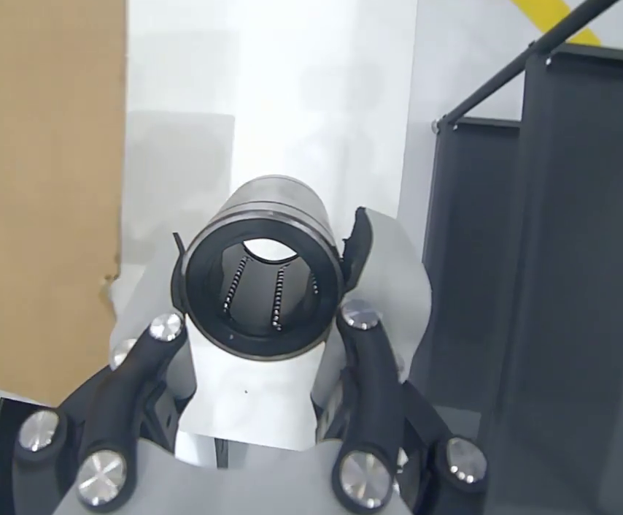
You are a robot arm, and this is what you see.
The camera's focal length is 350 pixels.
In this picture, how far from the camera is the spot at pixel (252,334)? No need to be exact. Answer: 12 centimetres
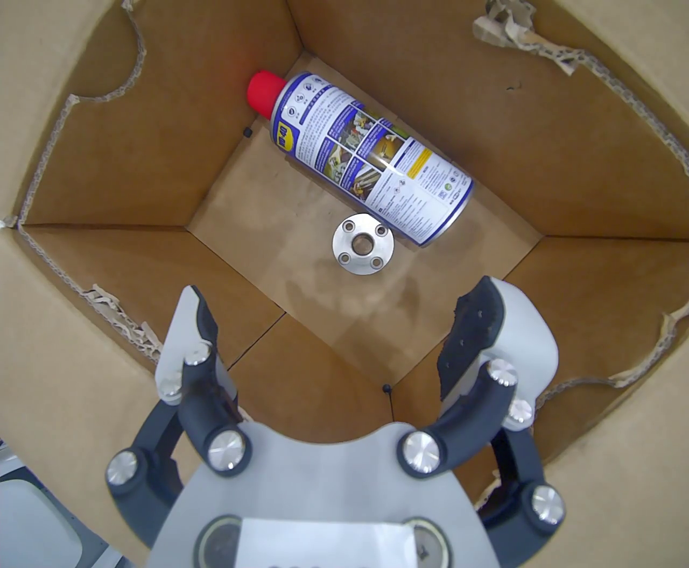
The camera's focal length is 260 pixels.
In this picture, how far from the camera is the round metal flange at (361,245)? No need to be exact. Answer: 26 centimetres
